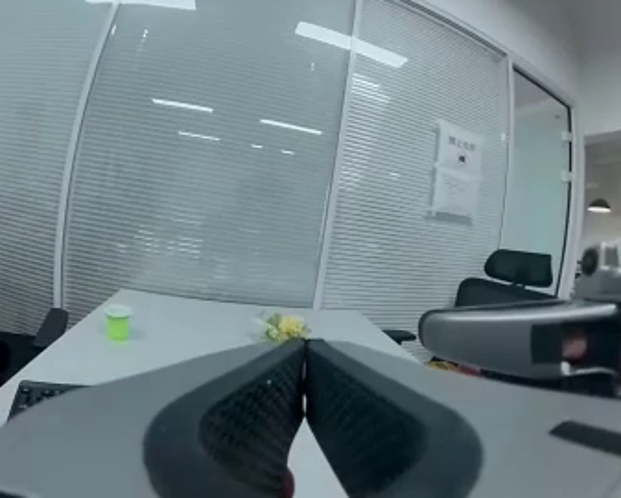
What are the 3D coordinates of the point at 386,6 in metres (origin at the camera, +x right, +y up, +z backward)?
(0.384, 1.151, -1.016)

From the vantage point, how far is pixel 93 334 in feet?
1.957

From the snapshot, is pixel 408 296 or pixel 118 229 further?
pixel 408 296

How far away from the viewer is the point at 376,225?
118.3 cm

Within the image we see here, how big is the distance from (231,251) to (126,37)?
963mm

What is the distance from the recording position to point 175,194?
94.7cm

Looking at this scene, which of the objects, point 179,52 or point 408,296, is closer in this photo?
point 179,52

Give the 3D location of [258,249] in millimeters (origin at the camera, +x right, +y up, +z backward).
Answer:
(-199, -6, -1067)

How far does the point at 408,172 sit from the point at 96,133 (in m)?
1.301

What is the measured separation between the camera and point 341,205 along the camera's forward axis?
1.124 metres

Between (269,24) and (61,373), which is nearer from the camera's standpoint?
(61,373)

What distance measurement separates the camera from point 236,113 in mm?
947

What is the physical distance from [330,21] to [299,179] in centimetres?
73.3

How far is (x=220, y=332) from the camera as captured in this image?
79.4cm

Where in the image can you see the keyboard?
[39, 391]

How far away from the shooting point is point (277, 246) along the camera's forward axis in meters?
1.083

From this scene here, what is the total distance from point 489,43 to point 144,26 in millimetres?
1776

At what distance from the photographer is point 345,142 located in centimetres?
108.1
